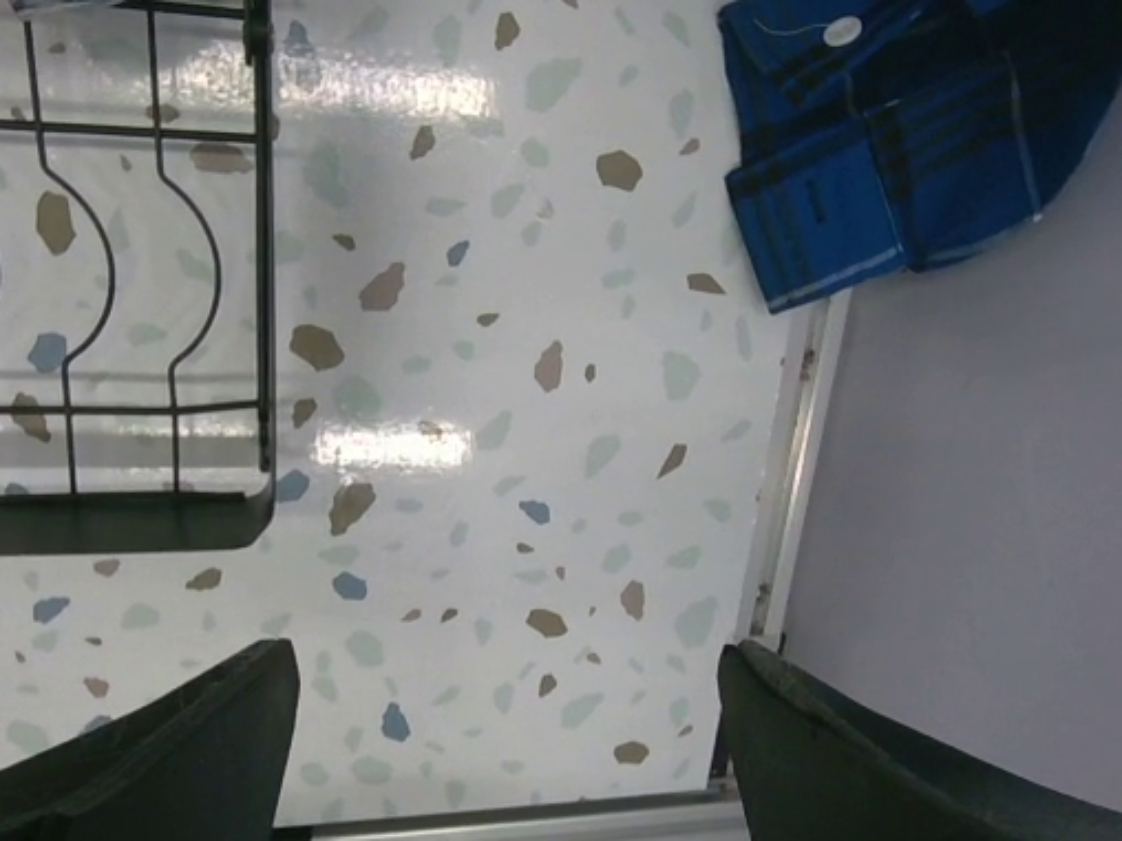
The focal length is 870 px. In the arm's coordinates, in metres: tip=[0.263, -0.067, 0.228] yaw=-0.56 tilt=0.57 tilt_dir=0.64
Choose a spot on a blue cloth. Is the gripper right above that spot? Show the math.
Blue cloth: at (915, 126)
Going straight down, the gripper lands at: (383, 407)
Error right in the picture ~ 0.194 m
Error up in the picture ~ 0.105 m
Picture right, in the arm's axes = (cos(yaw), sin(yaw)) = (cos(-0.56), sin(-0.56)) = (0.847, -0.531)
Picture up, in the arm's axes = (-sin(yaw), cos(yaw)) = (0.531, 0.847)
Move = error right * picture right + error up * picture up = 0.194 * (0.847, -0.531) + 0.105 * (0.531, 0.847) = (0.220, -0.014) m
Target = tip + move = (0.263, -0.067) + (0.220, -0.014) = (0.483, -0.081) m
Distance to move = sqrt(0.220**2 + (-0.014)**2) = 0.220 m
Lined up (within 0.02 m)? 0.220 >= 0.02, so no
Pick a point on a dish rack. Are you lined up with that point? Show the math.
Dish rack: at (32, 204)
Going straight down, the gripper lands at: (383, 407)
Error right in the picture ~ -0.118 m
Error up in the picture ~ 0.077 m
Picture right, in the arm's axes = (cos(yaw), sin(yaw)) = (cos(-0.56), sin(-0.56)) = (0.847, -0.531)
Picture up, in the arm's axes = (-sin(yaw), cos(yaw)) = (0.531, 0.847)
Move = error right * picture right + error up * picture up = -0.118 * (0.847, -0.531) + 0.077 * (0.531, 0.847) = (-0.059, 0.128) m
Target = tip + move = (0.263, -0.067) + (-0.059, 0.128) = (0.204, 0.061) m
Distance to move = sqrt((-0.059)**2 + 0.128**2) = 0.141 m
Lined up (within 0.02 m)? 0.141 >= 0.02, so no
